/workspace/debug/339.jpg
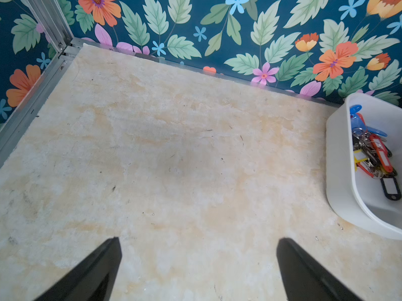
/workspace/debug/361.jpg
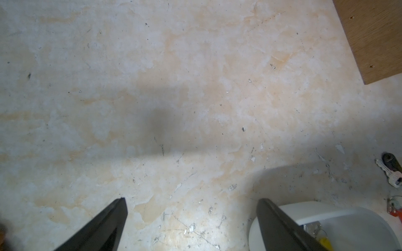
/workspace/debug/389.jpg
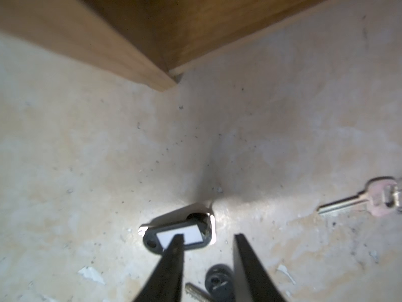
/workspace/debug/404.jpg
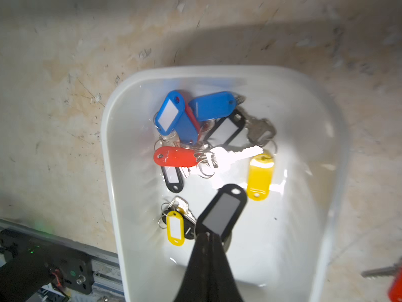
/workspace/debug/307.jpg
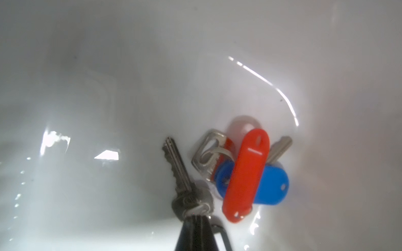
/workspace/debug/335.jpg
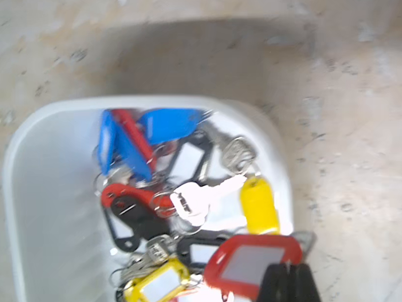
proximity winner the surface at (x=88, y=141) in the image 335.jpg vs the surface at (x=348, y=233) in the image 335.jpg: The surface at (x=348, y=233) in the image 335.jpg.
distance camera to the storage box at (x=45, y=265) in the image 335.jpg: 23.9 cm.
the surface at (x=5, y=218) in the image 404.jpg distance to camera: 30.7 cm.
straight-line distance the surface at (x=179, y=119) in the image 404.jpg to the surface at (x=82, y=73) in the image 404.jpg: 13.4 cm.
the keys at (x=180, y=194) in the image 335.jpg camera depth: 25.0 cm.
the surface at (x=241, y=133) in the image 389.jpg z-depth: 10.7 cm.
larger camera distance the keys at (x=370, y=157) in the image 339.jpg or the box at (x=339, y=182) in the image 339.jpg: The keys.
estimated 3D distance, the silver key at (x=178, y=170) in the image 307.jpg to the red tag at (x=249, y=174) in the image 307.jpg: 3.7 cm.
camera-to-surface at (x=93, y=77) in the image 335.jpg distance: 26.2 cm.
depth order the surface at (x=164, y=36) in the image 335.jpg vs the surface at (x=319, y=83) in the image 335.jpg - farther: The surface at (x=164, y=36) in the image 335.jpg.
